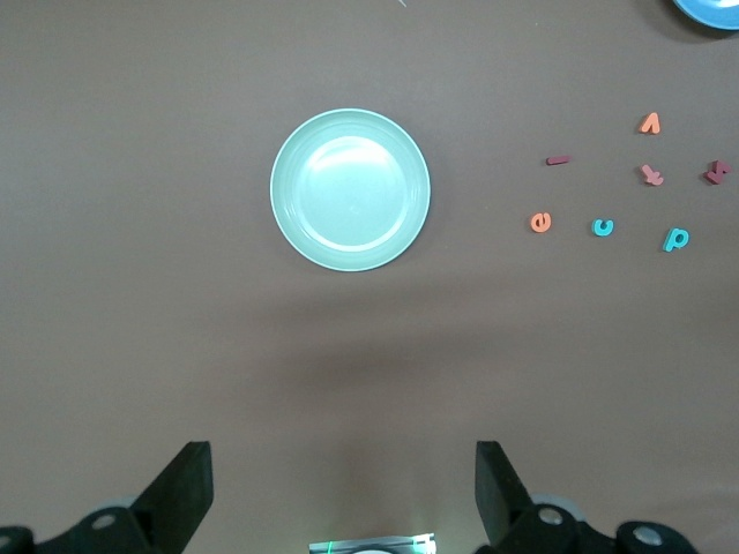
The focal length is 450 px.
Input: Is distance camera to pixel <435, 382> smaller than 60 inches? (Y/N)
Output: Y
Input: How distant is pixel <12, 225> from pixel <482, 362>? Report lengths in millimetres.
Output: 658 millimetres
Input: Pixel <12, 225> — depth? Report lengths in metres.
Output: 0.587 metres
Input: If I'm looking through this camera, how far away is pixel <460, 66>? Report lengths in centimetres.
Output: 54.5 centimetres
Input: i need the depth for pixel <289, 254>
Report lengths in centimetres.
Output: 59.4 centimetres
